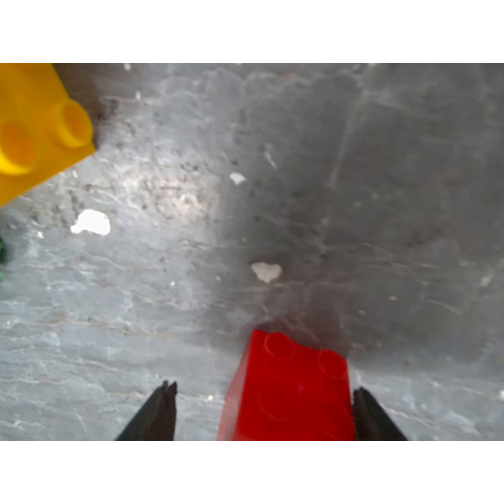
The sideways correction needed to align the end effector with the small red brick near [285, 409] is 0.5 cm right.
